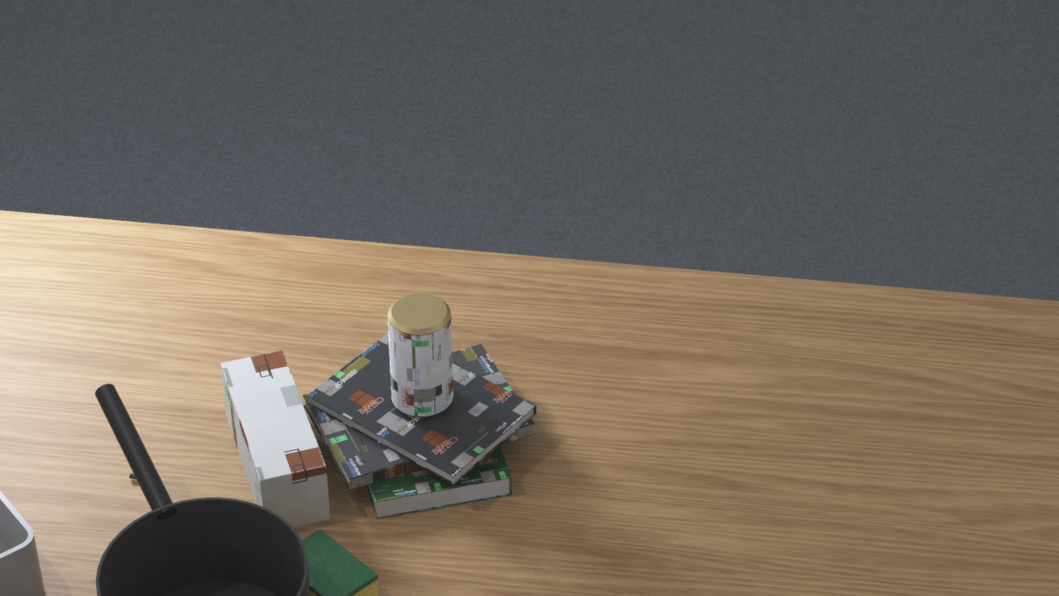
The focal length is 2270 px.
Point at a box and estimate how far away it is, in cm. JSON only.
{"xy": [275, 439], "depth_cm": 235.3}
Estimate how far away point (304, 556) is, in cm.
216.8
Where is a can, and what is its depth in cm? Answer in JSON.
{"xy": [420, 354], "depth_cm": 235.2}
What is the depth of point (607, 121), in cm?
451.9
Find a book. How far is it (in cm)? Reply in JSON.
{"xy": [428, 437], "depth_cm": 238.8}
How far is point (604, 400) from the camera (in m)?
2.515
